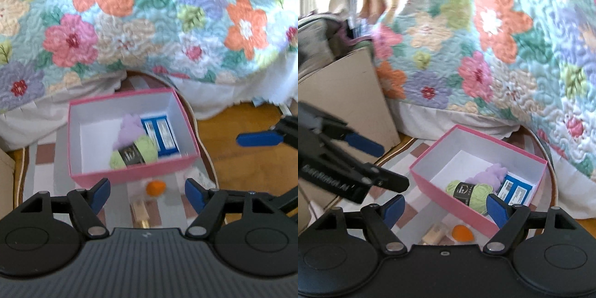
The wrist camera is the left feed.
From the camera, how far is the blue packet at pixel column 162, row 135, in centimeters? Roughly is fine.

47

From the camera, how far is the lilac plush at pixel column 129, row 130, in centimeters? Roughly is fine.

45

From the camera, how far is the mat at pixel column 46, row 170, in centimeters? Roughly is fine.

41

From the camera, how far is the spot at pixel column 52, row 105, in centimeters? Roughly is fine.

42

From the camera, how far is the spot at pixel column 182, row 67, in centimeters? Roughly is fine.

38

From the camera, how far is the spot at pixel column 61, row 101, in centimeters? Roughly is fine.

44

